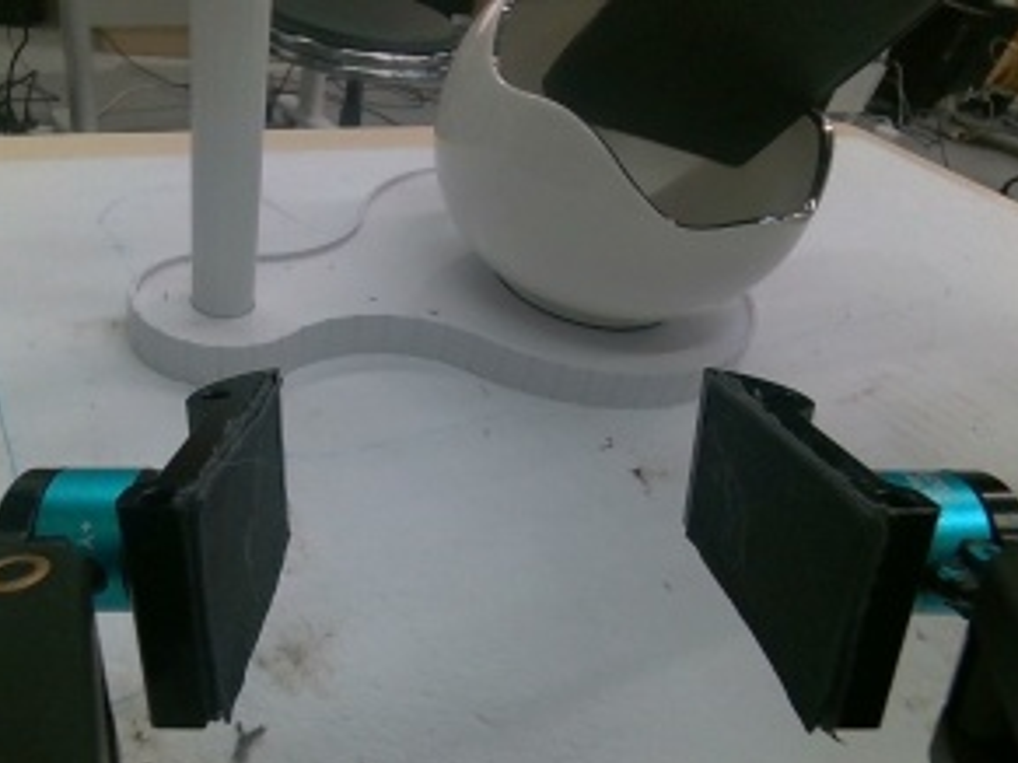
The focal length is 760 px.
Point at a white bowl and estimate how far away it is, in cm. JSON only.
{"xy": [631, 232], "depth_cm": 22.5}
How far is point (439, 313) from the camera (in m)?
0.27
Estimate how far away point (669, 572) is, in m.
0.21
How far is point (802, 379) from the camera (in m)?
0.31
